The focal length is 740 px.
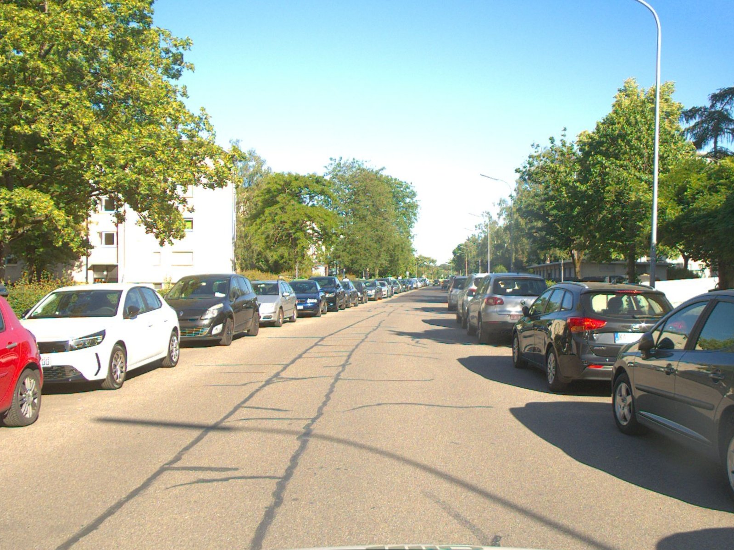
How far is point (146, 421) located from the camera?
8.43m

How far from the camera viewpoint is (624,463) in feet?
21.0

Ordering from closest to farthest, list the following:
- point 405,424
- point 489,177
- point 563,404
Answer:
point 405,424, point 563,404, point 489,177

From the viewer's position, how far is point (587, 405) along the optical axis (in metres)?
9.26

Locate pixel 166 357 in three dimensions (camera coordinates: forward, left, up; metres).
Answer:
(12.57, 3.37, -1.32)

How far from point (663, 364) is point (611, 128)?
21741 millimetres

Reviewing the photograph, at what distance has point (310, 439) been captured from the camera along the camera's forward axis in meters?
7.28

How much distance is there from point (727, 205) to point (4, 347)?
1672cm

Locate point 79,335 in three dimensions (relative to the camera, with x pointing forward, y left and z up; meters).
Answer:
(10.16, 3.90, -0.79)

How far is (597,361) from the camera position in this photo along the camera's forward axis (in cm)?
949

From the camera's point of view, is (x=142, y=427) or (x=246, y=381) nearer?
(x=142, y=427)

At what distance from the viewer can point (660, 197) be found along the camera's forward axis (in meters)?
21.4

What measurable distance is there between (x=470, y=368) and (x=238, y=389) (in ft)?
14.4

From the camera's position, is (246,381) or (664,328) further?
(246,381)

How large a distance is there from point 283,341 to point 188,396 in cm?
845

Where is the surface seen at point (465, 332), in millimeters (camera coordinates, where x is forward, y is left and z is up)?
(21516, -2879, -1604)

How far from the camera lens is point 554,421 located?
8203 millimetres

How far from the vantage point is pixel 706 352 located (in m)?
5.89

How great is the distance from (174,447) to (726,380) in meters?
4.82

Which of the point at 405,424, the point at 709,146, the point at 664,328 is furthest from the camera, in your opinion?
the point at 709,146

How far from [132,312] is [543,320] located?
6234 millimetres

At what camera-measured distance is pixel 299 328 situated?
77.0ft

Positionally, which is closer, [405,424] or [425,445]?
[425,445]
